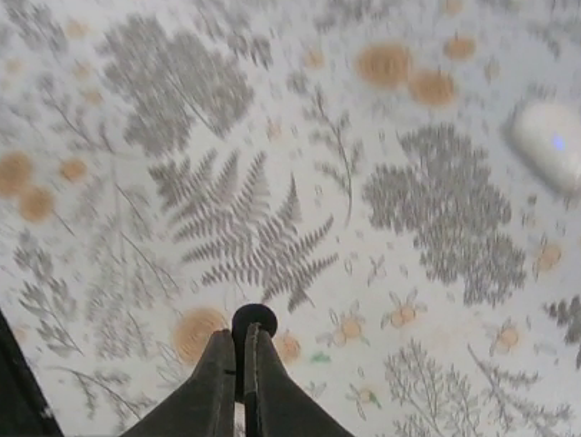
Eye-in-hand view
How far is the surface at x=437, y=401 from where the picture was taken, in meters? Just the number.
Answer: 0.33
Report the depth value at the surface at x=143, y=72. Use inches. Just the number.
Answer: 18
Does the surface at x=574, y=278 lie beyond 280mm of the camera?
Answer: Yes.
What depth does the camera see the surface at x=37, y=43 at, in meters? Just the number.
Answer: 0.49
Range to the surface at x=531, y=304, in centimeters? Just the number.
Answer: 35
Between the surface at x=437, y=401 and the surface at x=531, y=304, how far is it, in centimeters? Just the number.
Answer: 8
